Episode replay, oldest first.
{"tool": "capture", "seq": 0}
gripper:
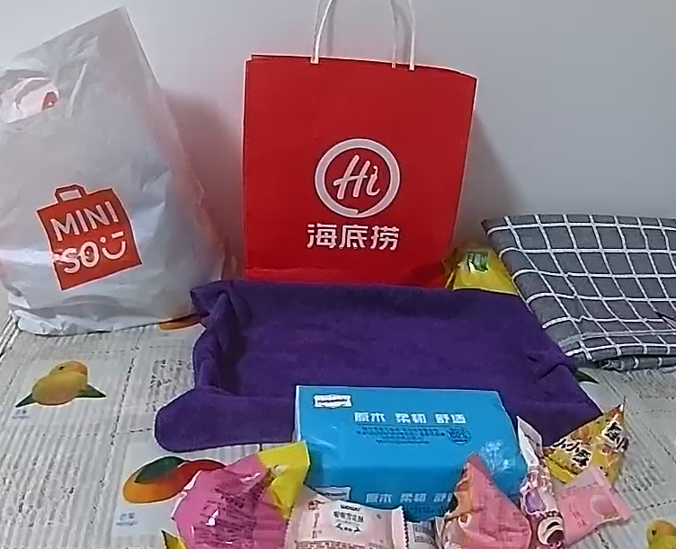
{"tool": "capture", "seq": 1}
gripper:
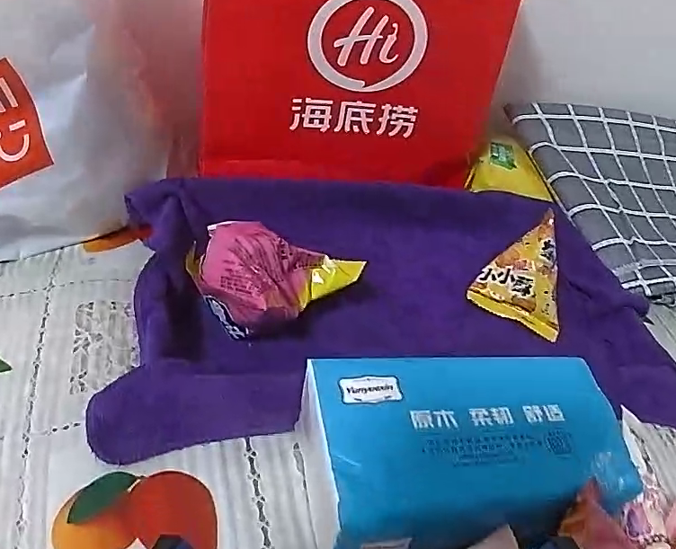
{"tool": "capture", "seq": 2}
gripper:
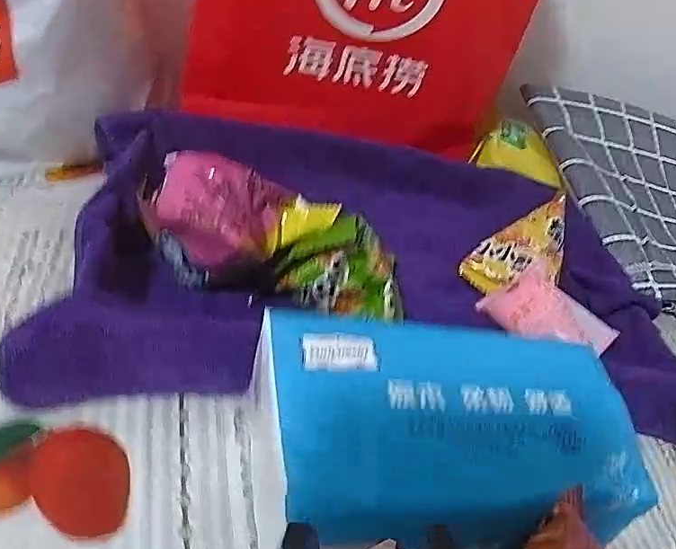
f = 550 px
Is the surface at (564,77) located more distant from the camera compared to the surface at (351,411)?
Yes.
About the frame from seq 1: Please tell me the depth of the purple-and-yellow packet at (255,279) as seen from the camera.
From where the picture was taken, the purple-and-yellow packet at (255,279) is about 290mm away.
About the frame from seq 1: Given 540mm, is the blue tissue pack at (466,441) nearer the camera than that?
Yes.
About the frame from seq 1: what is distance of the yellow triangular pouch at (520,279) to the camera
From the lens, the yellow triangular pouch at (520,279) is about 382mm away.
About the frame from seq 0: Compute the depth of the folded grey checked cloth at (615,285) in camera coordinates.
Along the camera's viewing axis, the folded grey checked cloth at (615,285) is 650mm out.
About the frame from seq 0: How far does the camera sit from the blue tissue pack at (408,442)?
The depth of the blue tissue pack at (408,442) is 343mm.
